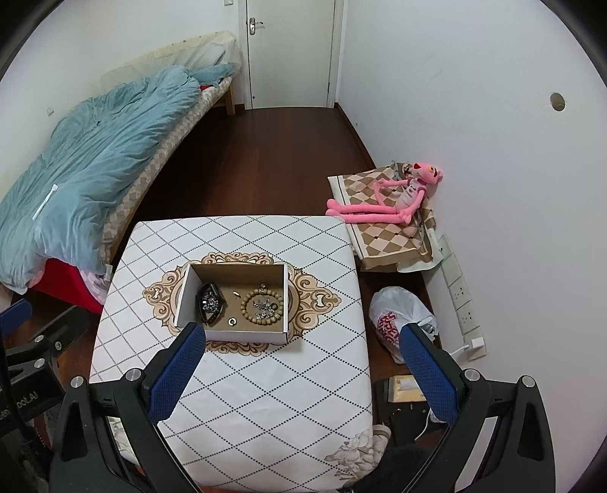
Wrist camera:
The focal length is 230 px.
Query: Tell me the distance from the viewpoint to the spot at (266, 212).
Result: That's 1.188 m.
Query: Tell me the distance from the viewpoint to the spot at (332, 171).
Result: That's 1.421 m.
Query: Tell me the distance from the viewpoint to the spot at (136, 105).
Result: That's 1.009 m.
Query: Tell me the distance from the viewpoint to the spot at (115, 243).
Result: That's 0.586 m.
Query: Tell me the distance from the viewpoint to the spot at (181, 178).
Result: That's 1.362 m.
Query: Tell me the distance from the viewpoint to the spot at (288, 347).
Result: That's 0.383 m.
